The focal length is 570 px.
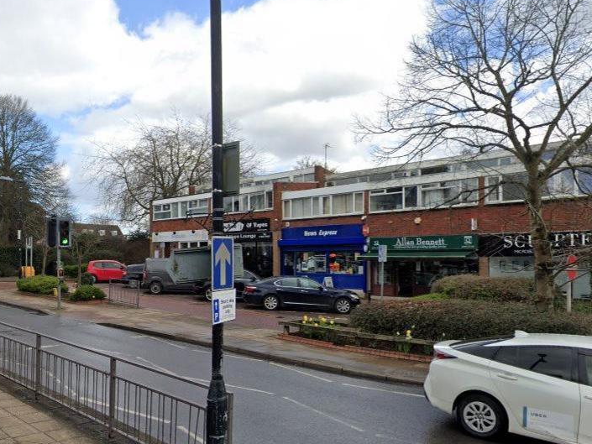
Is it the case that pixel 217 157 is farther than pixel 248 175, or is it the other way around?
pixel 248 175

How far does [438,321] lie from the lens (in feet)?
40.8

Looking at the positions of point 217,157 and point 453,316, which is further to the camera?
point 453,316

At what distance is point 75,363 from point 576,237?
18.1 meters

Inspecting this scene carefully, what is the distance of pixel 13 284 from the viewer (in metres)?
35.1

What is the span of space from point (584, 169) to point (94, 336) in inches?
559

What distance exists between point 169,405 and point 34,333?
2179 mm

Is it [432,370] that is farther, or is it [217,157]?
[432,370]

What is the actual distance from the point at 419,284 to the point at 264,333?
13.5m

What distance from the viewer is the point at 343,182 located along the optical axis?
42370 millimetres

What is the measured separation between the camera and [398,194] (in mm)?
28461

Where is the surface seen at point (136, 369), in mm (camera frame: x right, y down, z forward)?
(-3099, 2885, 11062)

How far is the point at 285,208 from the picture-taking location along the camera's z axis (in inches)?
1349

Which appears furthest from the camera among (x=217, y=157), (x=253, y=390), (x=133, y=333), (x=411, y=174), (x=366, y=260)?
(x=411, y=174)

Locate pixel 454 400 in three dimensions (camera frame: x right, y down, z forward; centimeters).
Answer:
(201, 227, 710)

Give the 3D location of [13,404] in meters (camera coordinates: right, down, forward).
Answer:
(-3.81, 2.47, 7.71)

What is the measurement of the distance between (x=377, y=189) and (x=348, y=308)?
976cm

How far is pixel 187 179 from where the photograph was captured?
5085 centimetres

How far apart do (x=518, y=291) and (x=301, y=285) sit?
333 inches

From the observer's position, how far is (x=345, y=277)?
30527mm

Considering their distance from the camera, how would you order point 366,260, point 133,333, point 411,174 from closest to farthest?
1. point 133,333
2. point 366,260
3. point 411,174

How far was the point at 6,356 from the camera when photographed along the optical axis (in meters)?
9.03

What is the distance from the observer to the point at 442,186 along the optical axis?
2669 cm
